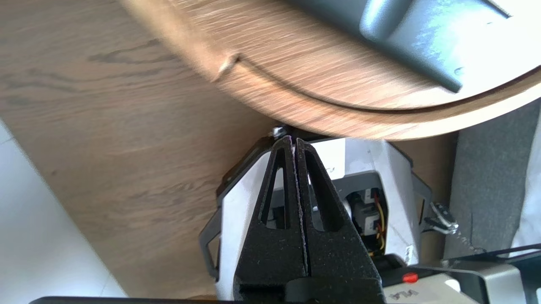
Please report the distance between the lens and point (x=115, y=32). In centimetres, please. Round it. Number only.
64
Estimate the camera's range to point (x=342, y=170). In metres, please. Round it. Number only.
0.59
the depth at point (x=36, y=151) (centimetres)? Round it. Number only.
70
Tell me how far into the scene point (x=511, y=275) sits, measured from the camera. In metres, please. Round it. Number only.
0.37
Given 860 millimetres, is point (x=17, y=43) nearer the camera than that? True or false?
true
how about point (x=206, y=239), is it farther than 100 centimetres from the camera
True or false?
false
